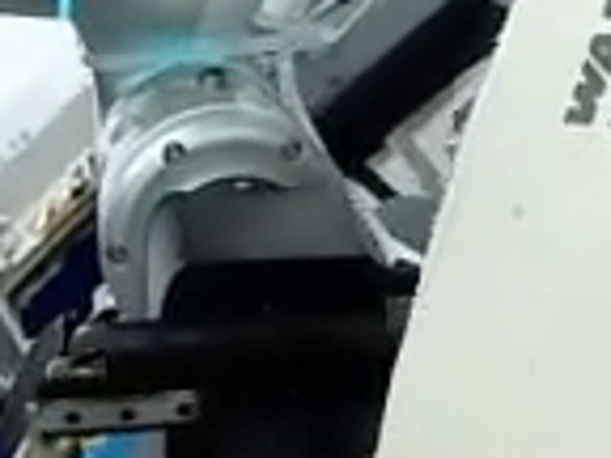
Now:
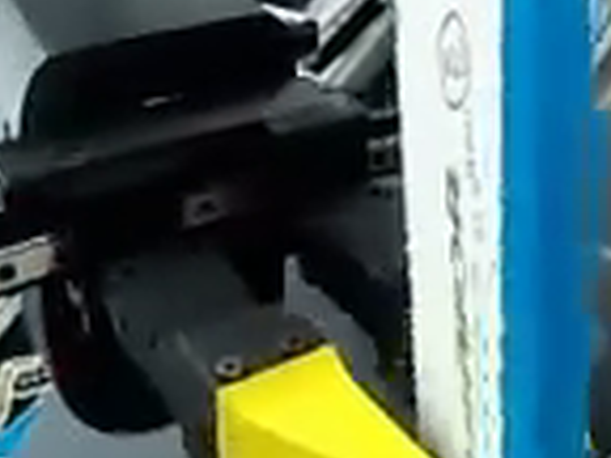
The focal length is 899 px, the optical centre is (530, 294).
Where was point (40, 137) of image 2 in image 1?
moved
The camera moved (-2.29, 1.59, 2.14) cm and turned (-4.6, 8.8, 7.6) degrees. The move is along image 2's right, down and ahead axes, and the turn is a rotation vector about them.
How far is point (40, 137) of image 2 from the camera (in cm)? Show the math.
In image 1: it moved, so can't triangulate
Depth: about 16.2 cm
